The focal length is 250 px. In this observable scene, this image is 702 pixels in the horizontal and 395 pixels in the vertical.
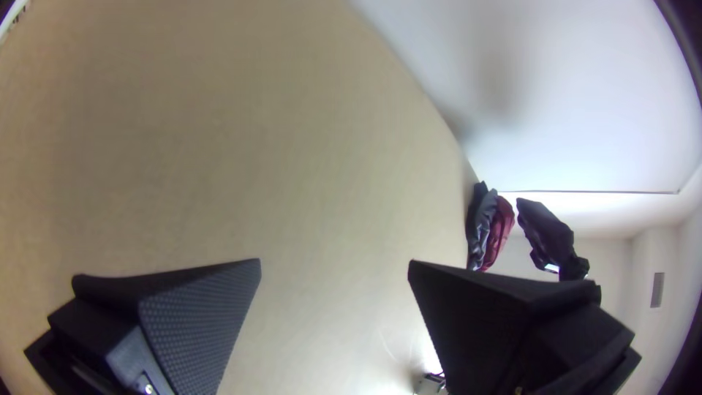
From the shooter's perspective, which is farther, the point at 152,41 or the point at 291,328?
the point at 291,328

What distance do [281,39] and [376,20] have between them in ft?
1.077

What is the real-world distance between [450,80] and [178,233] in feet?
2.204

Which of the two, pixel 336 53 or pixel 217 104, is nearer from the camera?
pixel 217 104

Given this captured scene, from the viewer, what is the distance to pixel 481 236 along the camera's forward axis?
662 mm

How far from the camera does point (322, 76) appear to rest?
0.285 meters

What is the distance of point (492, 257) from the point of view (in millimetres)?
677

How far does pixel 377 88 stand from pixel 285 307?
1.101 ft

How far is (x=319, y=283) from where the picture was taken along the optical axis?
0.932ft

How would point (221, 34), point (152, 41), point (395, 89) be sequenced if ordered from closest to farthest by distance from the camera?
point (152, 41) < point (221, 34) < point (395, 89)

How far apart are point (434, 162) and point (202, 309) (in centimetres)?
52.9

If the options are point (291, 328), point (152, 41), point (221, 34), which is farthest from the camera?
point (291, 328)

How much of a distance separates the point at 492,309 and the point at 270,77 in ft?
0.870

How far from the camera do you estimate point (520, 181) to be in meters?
0.913

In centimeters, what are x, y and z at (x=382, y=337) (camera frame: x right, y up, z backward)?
(8.5, -23.2, -38.3)

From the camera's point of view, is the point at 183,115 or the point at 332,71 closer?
the point at 183,115

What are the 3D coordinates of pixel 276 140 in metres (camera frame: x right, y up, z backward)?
(-0.056, 0.062, -0.244)

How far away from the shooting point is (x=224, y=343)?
2.89 inches

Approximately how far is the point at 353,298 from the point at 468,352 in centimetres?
28.2

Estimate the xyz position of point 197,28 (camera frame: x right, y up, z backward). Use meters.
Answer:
(-0.130, 0.167, -0.172)

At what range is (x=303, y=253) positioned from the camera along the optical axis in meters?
0.268

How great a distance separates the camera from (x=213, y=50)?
7.40 inches

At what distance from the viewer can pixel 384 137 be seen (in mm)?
373
